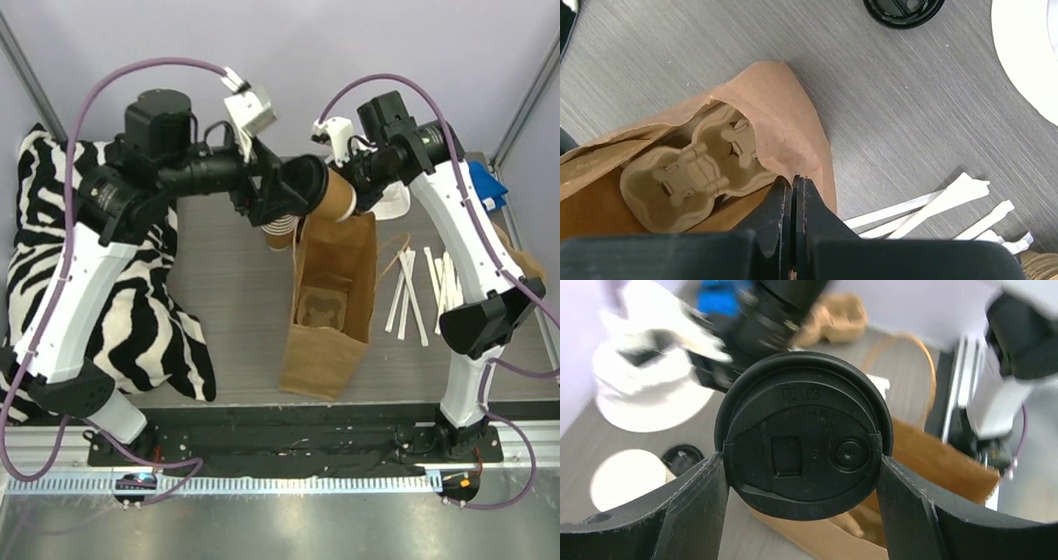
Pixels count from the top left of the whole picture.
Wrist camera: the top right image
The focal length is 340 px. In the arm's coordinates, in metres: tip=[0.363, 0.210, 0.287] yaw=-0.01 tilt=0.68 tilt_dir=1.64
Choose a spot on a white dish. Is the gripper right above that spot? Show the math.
White dish: at (1039, 31)
Spot straight below the gripper: (814, 116)
Offset right in the picture ≈ 0.234 m
Offset up in the picture ≈ 0.095 m
Picture right, in the arm's axes = (cos(yaw), sin(yaw)) = (cos(-0.01), sin(-0.01)) = (1.000, -0.010)
Picture up, in the arm's axes = (-sin(yaw), cos(yaw)) = (0.010, 1.000)
Move = offset right * picture right + offset up * picture up = 0.234 * (1.000, -0.010) + 0.095 * (0.010, 1.000) = (0.235, 0.093) m
Goal = tip + move = (0.363, 0.210) + (0.235, 0.093) = (0.598, 0.303) m
Distance to move = sqrt(0.235^2 + 0.093^2) = 0.253 m
Lined up (within 0.02 m)? 0.253 >= 0.02, so no
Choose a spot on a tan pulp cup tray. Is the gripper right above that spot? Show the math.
Tan pulp cup tray: at (690, 173)
Spot straight below the gripper: (814, 116)
Offset right in the picture ≈ -0.146 m
Offset up in the picture ≈ -0.066 m
Picture right, in the arm's axes = (cos(yaw), sin(yaw)) = (cos(-0.01), sin(-0.01)) = (1.000, -0.010)
Picture up, in the arm's axes = (-sin(yaw), cos(yaw)) = (0.010, 1.000)
Move = offset right * picture right + offset up * picture up = -0.146 * (1.000, -0.010) + (-0.066) * (0.010, 1.000) = (-0.147, -0.065) m
Goal = tip + move = (0.363, 0.210) + (-0.147, -0.065) = (0.216, 0.145) m
Distance to move = sqrt((-0.147)^2 + (-0.065)^2) = 0.161 m
Lined up (within 0.02 m)? 0.161 >= 0.02, so no
